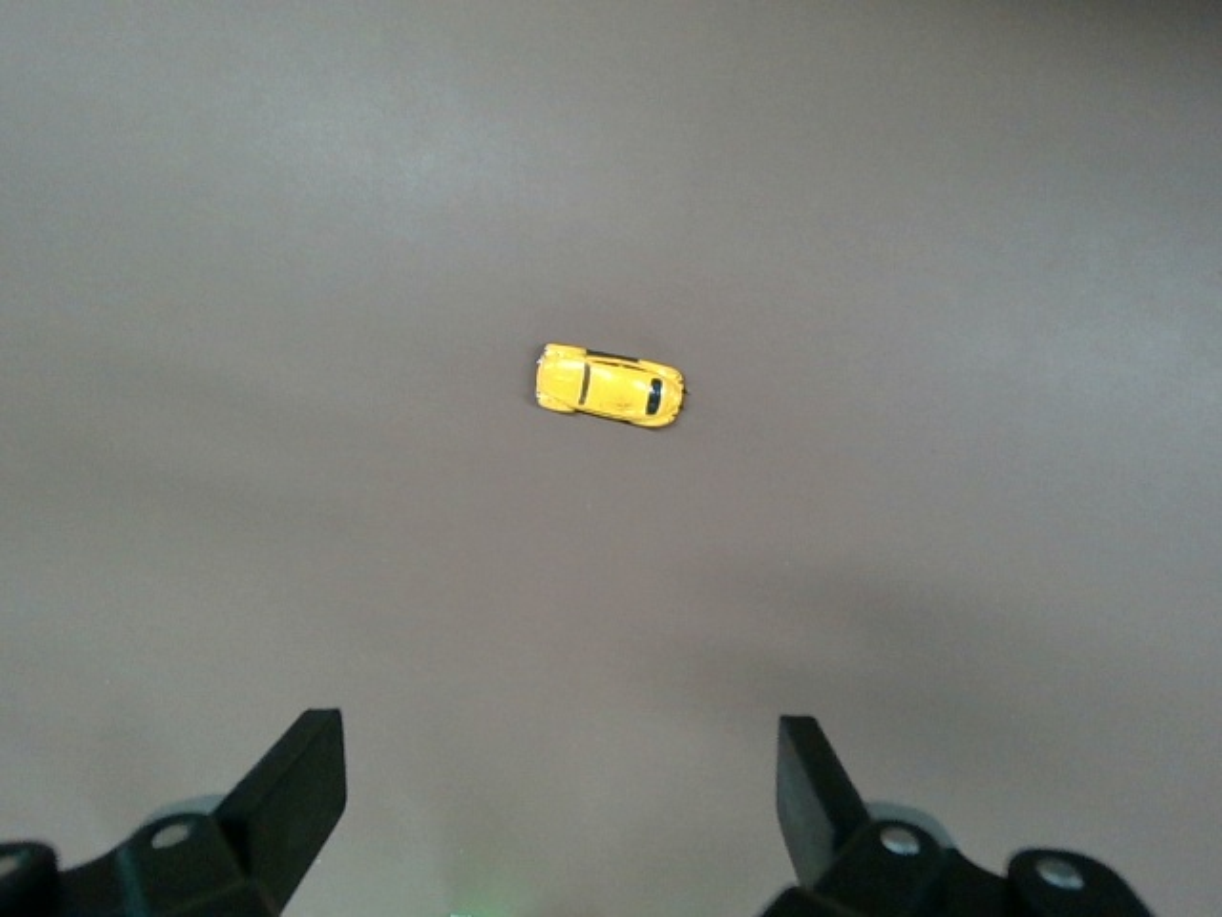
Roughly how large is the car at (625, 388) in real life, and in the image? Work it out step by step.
Actual size: about 10.8 cm
Endpoints: (536, 373), (683, 399)
Size in pixels = sqrt((683 - 536)^2 + (399 - 373)^2) = 149 px
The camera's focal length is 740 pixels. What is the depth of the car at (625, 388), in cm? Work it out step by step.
Depth = focal length * actual size / size in pixels = 740 * 10.8 / 149 = 53.6 cm
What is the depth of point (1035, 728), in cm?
58.4
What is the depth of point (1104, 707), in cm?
57.9
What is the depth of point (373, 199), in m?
0.546
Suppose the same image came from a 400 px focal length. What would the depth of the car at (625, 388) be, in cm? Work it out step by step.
Depth = focal length * actual size / size in pixels = 400 * 10.8 / 149 = 29.0 cm
